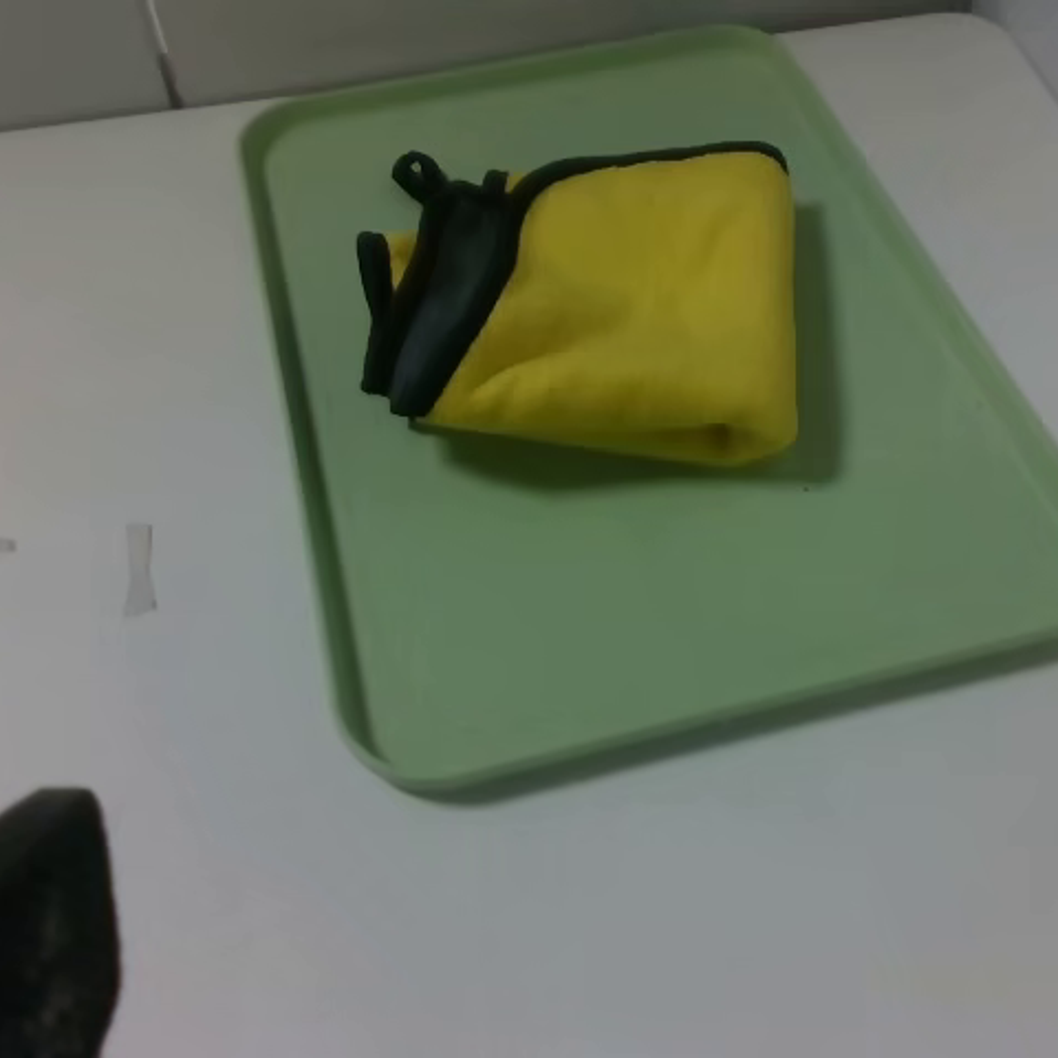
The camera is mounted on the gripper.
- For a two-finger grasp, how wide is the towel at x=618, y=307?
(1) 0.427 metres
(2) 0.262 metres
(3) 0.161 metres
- (3)
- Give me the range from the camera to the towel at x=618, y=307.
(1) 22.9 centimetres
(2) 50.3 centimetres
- (2)
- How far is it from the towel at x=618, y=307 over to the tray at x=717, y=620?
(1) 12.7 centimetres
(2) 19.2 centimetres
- (1)
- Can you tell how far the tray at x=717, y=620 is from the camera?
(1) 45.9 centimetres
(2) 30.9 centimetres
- (1)
